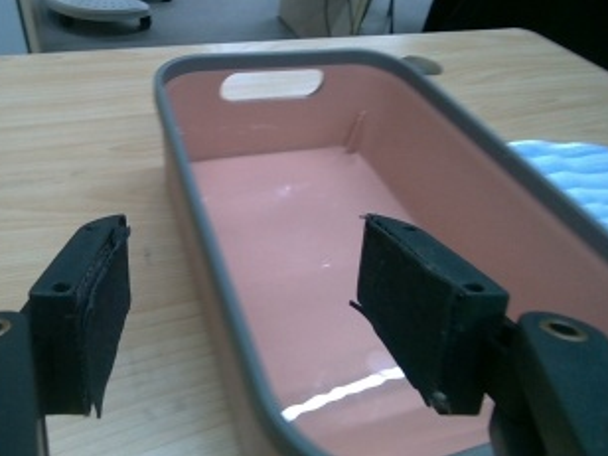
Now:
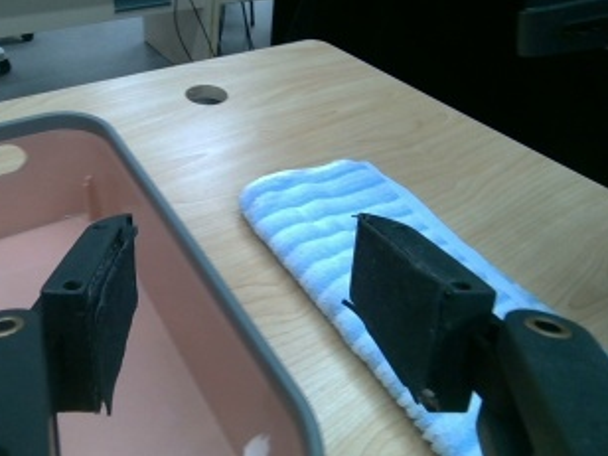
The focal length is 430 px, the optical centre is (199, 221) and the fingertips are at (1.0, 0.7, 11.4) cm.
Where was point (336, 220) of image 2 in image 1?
[587, 192]
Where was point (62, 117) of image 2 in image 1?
[366, 54]
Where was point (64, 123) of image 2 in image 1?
[365, 59]
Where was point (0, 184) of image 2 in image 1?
[294, 104]
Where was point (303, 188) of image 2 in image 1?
[549, 159]
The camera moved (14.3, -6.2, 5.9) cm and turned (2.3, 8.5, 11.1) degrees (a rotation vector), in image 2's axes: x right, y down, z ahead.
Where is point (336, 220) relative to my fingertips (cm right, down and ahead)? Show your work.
Same point in image 1: (587, 192)
Lens distortion: small
With the camera's turn undone = (587, 192) rotated by (-2.3, -8.5, -11.1) degrees = (474, 151)
Shift in x = 474 − 336 = 138 px
Pixels from centre = 474 − 199 = 275 px
Depth = (focal length × move right − pixels from centre × move ahead) ÷ shift = (430 × 14.3 − 275 × 5.9) ÷ 138 = (6149 − 1622.5) ÷ 138 = 4526.5 ÷ 138 = 32.8 cm
Right of the camera = (x − centre x) × depth ÷ focal length = (336 − 199) × 32.8 ÷ 430 = 10.5 cm
Down from the camera = (y − centre y) × depth ÷ focal length = (220 − 221) × 32.8 ÷ 430 = -0.1 cm
From the fingertips = (right, down, depth) − fingertips = (10.5, -0.1, 32.8) − (1.0, 0.7, 11.4) = (9.5, -0.8, 21.4) cm
Between the fingers? no
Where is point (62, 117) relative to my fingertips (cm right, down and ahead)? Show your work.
Same point in image 1: (366, 54)
Lens distortion: small
With the camera's turn undone = (366, 54) rotated by (-2.3, -8.5, -11.1) degrees = (263, 58)
Shift in x = 263 − 62 = 201 px
Pixels from centre = 263 − 199 = 64 px
Depth = (focal length × move right − pixels from centre × move ahead) ÷ shift = (430 × 14.3 − 64 × 5.9) ÷ 201 = (6149 − 377.6) ÷ 201 = 5771.4 ÷ 201 = 28.7 cm
Right of the camera = (x − centre x) × depth ÷ focal length = (62 − 199) × 28.7 ÷ 430 = -9.1 cm
Down from the camera = (y − centre y) × depth ÷ focal length = (117 − 221) × 28.7 ÷ 430 = -6.9 cm
From the fingertips = (right, down, depth) − fingertips = (-9.1, -6.9, 28.7) − (1.0, 0.7, 11.4) = (-10.1, -7.6, 17.3) cm
Between the fingers? no
